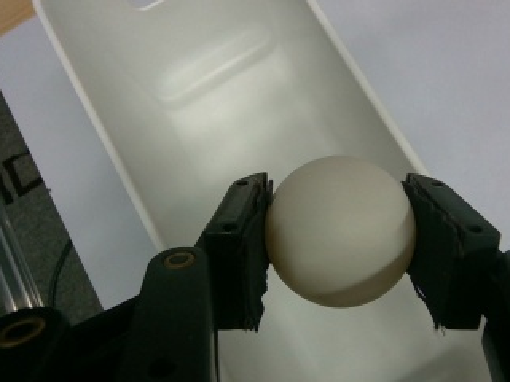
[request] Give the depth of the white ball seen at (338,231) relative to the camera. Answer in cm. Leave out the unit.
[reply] 8.6
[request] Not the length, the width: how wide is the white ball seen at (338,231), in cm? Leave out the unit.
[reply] 4.0
